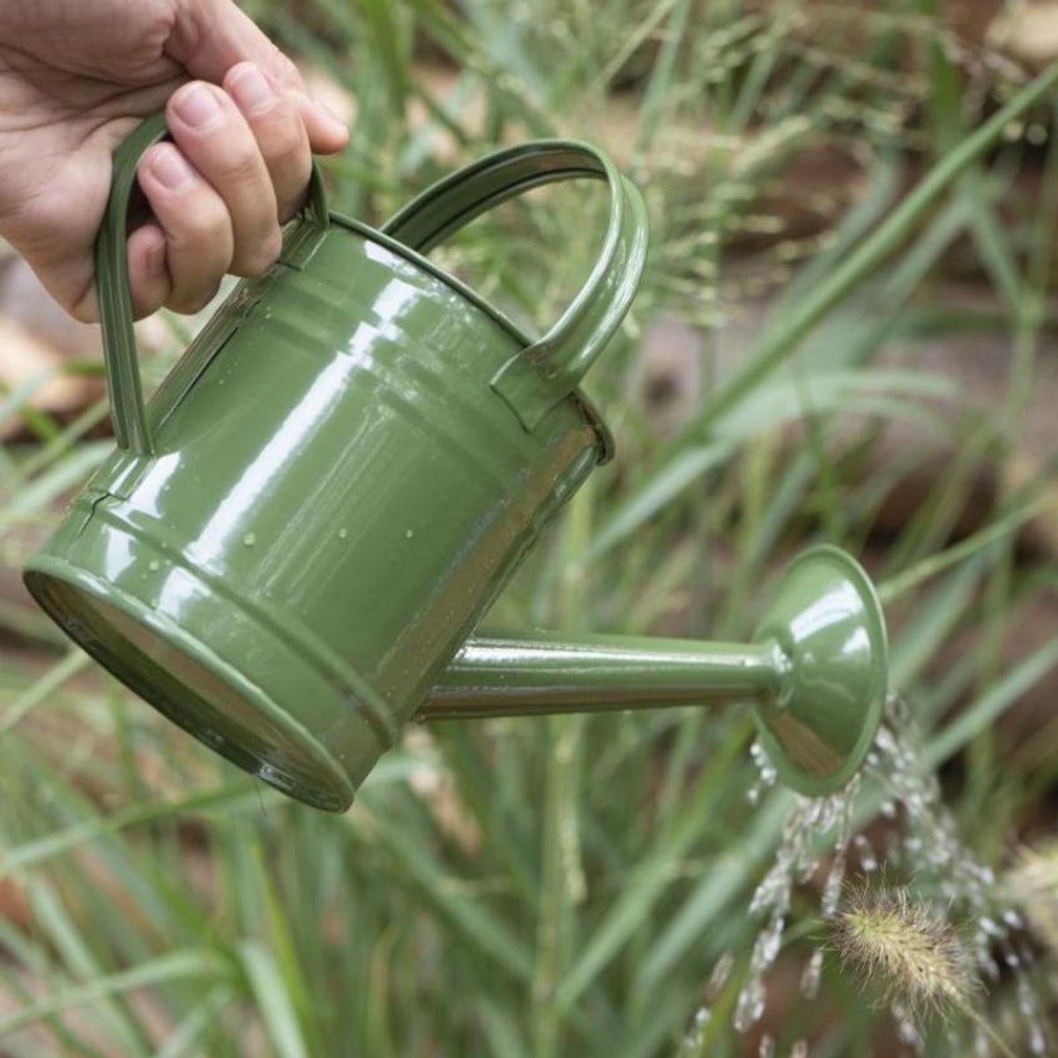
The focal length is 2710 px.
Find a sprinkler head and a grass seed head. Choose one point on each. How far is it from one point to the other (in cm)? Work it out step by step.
Sprinkler head: at (823, 671), depth ≈ 81.6 cm
Grass seed head: at (905, 952), depth ≈ 72.8 cm
Difference across the image ≈ 7.2 cm
Depth difference = 81.6 - 72.8 = 8.8 cm
Distance = √(difference across the image² + depth difference²) = √(7.2² + 8.8²) = 11.4 cm
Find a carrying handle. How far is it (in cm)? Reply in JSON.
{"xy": [121, 290], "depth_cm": 71.3}
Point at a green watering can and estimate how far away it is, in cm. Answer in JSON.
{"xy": [393, 509], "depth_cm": 71.4}
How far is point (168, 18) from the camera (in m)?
0.747
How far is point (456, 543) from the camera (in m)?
0.721
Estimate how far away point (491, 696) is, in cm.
75.8
